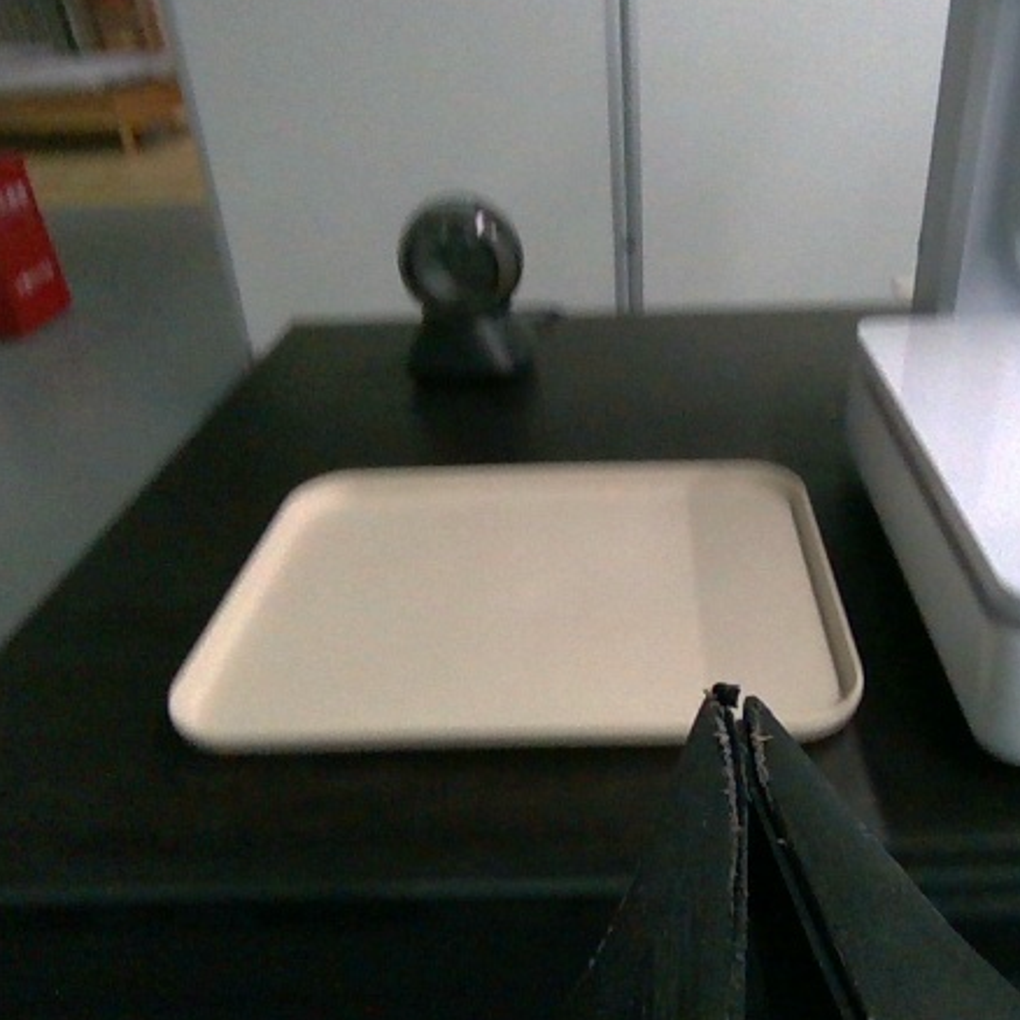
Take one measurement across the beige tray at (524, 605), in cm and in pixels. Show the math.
Real size ≈ 30.1 cm
Endpoints: (217, 613), (836, 598)
Apparent size = √((836 − 217)² + (613 − 598)²) = 619 px
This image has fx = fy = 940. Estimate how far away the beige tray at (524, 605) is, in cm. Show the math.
Distance from the camera = focal length × real size / apparent size = 940 × 30.1 / 619 = 45.7 cm
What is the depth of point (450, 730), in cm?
39.4
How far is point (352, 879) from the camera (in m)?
0.349
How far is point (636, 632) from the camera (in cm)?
45.0
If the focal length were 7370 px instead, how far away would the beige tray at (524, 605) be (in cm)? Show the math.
Distance from the camera = focal length × real size / apparent size = 7370 × 30.1 / 619 = 358.4 cm
